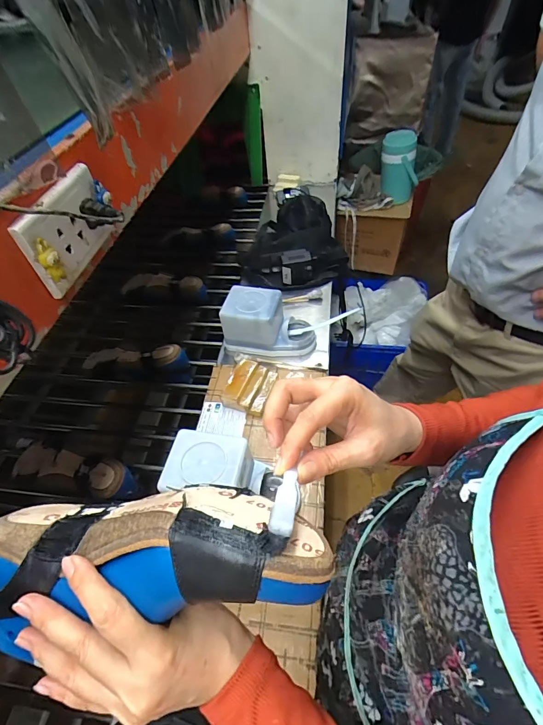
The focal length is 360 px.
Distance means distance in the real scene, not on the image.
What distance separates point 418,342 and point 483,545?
86.9 centimetres

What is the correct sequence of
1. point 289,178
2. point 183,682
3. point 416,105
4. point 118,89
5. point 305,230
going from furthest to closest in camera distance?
point 416,105 > point 289,178 > point 305,230 > point 118,89 > point 183,682

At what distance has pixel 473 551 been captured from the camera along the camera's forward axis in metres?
0.172

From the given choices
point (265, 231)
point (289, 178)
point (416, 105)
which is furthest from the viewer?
point (416, 105)

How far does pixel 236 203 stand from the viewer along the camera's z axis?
4.372 ft

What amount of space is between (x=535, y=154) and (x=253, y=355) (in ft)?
1.828

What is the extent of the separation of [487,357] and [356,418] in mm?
564

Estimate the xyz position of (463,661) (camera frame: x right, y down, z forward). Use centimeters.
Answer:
(8.2, 12.8, 15.5)

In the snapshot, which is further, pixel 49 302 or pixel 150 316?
pixel 150 316

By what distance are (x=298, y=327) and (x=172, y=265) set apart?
60.8 cm

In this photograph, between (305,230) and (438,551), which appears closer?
(438,551)

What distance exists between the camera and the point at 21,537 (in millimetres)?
238

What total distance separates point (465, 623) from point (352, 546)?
0.843 ft

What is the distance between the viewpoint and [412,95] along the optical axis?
2.116m

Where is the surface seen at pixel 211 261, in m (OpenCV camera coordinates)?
(-0.198, -0.332, 1.189)

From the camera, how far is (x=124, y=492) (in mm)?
640

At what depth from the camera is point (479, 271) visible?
60.6cm

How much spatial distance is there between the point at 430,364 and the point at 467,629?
0.935 metres

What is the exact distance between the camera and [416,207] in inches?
83.78

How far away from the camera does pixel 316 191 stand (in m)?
1.359

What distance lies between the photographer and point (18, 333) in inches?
9.57

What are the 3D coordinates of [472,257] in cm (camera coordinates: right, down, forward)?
(34.2, -17.8, 61.4)
